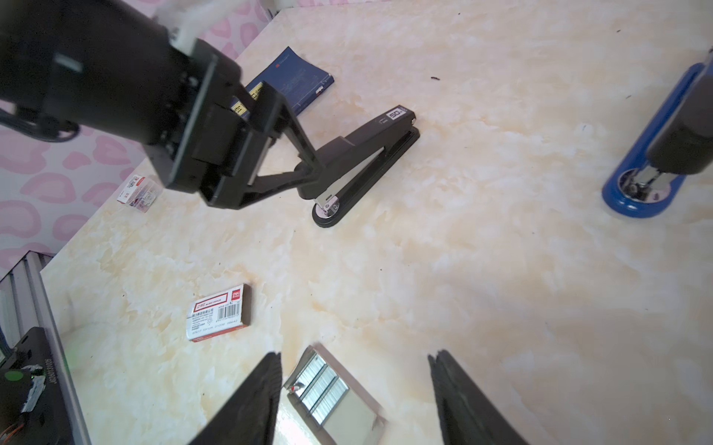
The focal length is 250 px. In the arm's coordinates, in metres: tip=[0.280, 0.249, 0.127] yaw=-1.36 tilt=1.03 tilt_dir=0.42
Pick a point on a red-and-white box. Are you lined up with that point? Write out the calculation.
Red-and-white box: at (219, 314)
Spot straight below the gripper: (404, 371)
Error right in the image ≈ -0.182 m
Error up in the image ≈ 0.051 m
Image right, in the arm's axes = (cos(yaw), sin(yaw)) = (cos(-1.36), sin(-1.36)) = (0.209, -0.978)
Image up, in the arm's axes = (-sin(yaw), cos(yaw)) = (0.978, 0.209)
Move = error right × image right + error up × image up = -0.182 × (0.209, -0.978) + 0.051 × (0.978, 0.209) = (0.012, 0.189) m
New position = tip + move = (0.280, 0.249) + (0.012, 0.189) = (0.292, 0.438) m
Distance to move = √(0.012² + 0.189²) = 0.189 m
Lined up (within 0.02 m)? 0.189 ≥ 0.02, so no
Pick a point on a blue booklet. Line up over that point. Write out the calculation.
Blue booklet: at (295, 78)
Spot straight below the gripper: (404, 371)
Error right in the image ≈ -0.133 m
Error up in the image ≈ 0.404 m
Image right, in the arm's axes = (cos(yaw), sin(yaw)) = (cos(-1.36), sin(-1.36)) = (0.209, -0.978)
Image up, in the arm's axes = (-sin(yaw), cos(yaw)) = (0.978, 0.209)
Move = error right × image right + error up × image up = -0.133 × (0.209, -0.978) + 0.404 × (0.978, 0.209) = (0.367, 0.215) m
New position = tip + move = (0.280, 0.249) + (0.367, 0.215) = (0.647, 0.464) m
Distance to move = √(0.367² + 0.215²) = 0.425 m
Lined up before moving (within 0.02 m)? 0.425 ≥ 0.02, so no
